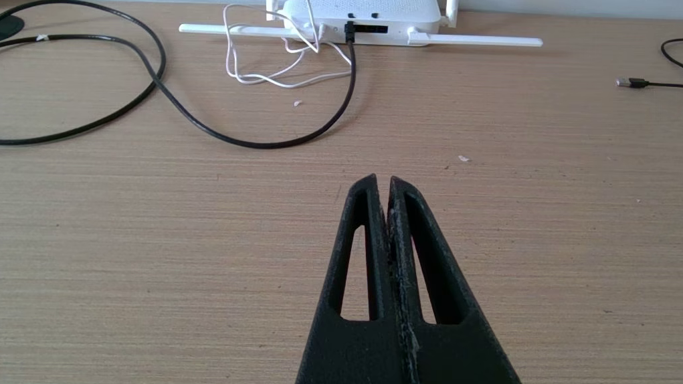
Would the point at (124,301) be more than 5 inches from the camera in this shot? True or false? true
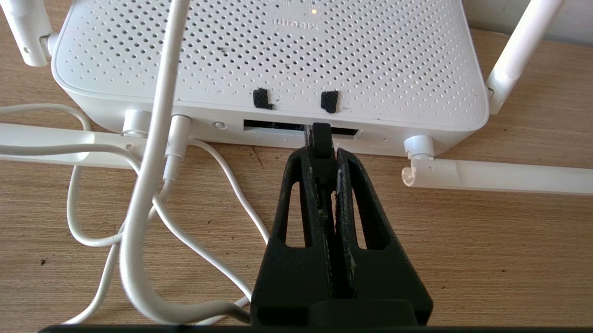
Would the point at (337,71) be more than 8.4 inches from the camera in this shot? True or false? false
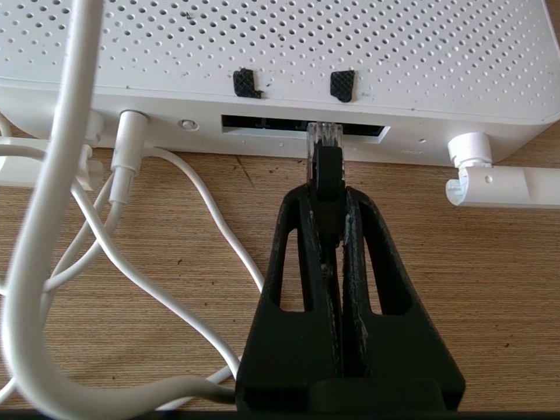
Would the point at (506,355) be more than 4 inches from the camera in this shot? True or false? true
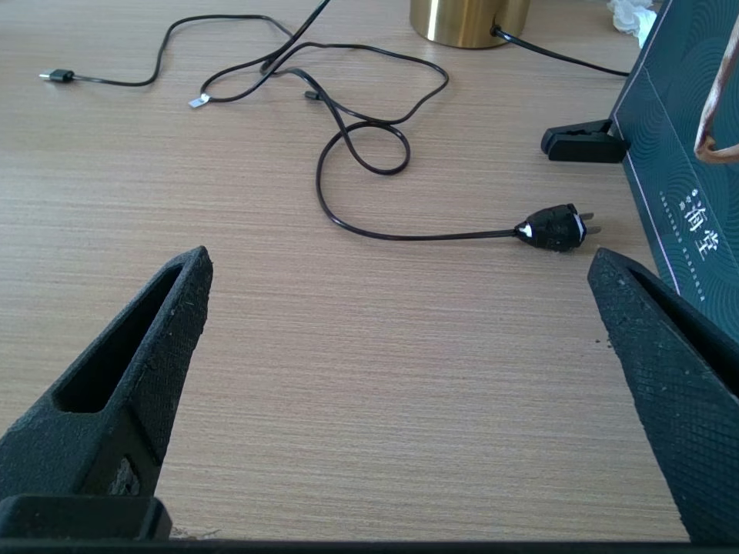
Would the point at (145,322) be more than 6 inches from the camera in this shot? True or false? false
